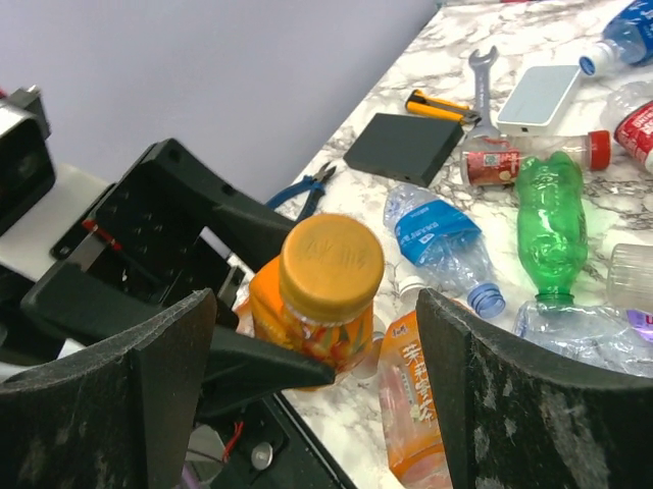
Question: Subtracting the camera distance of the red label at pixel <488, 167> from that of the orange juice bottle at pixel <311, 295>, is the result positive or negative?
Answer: negative

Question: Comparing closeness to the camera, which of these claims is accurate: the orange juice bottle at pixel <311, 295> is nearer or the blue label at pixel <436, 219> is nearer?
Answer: the orange juice bottle is nearer

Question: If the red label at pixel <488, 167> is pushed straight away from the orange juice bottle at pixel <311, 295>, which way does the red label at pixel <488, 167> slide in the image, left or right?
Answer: right

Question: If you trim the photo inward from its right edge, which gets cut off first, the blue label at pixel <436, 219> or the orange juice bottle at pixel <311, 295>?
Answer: the blue label

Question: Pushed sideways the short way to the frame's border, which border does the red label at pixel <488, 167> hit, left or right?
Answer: right

